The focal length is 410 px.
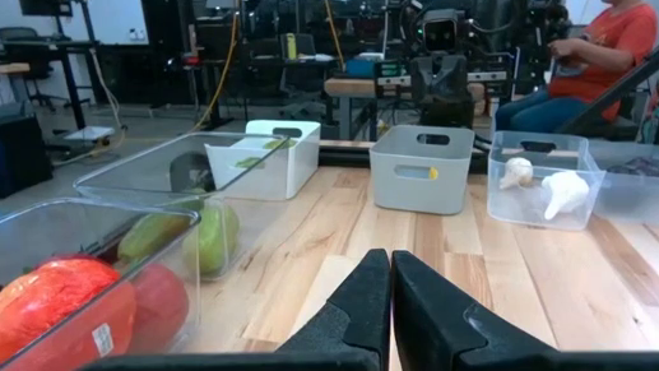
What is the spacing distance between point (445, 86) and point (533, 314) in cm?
29.0

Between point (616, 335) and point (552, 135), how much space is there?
39.7 cm

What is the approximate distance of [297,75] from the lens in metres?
3.953

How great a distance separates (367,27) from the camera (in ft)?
11.850

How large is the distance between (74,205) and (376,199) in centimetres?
35.9

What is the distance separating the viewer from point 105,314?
0.792ft

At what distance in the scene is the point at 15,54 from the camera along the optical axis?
3.451 m

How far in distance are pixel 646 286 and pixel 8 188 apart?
3.975 metres

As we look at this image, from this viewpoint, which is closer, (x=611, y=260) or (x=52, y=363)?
(x=52, y=363)

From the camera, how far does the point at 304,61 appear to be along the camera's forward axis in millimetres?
3568

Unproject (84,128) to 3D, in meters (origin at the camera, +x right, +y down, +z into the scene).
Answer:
(-2.423, -0.567, 4.216)

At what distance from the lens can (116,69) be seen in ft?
13.868

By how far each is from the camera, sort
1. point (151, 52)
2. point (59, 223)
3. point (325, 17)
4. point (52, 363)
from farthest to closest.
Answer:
point (151, 52) > point (325, 17) > point (59, 223) > point (52, 363)

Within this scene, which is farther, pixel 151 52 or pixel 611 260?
pixel 151 52

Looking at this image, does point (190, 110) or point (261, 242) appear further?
point (190, 110)

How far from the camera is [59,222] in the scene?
0.369m

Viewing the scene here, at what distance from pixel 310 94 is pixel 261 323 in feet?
12.595

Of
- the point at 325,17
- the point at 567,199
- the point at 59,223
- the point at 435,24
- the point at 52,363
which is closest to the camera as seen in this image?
the point at 52,363

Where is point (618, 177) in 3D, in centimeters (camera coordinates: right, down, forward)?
(37.3, -1.0, 51.0)

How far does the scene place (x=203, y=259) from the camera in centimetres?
41.7

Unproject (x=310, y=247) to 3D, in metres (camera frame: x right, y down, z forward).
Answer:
(-0.022, 0.074, 0.487)

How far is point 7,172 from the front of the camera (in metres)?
3.229

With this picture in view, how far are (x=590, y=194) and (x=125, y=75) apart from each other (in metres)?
4.571
